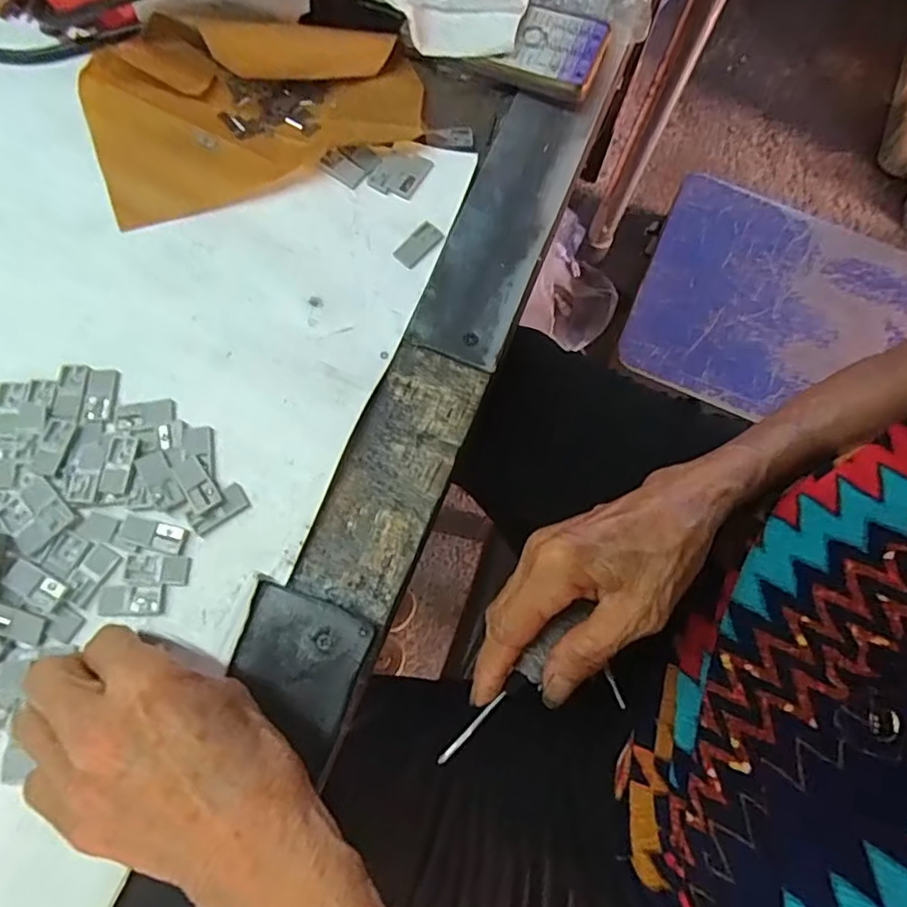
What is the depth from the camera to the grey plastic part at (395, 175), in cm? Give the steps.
Edges: (416, 151), (385, 195)
True size across the line of sight ≈ 3.1 cm
Size in the image = √((416 − 385)² + (195 − 151)²) = 54 px
Focal length ≈ 620 px
Depth = focal length × true size / size in the image = 620 × 3.1 / 54 = 35.6 cm
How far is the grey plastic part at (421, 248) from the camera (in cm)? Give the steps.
Edges: (401, 264), (437, 227)
True size across the line of sight ≈ 2.9 cm
Size in the image = √((437 − 401)² + (264 − 227)²) = 52 px
Depth = focal length × true size / size in the image = 620 × 2.9 / 52 = 34.6 cm
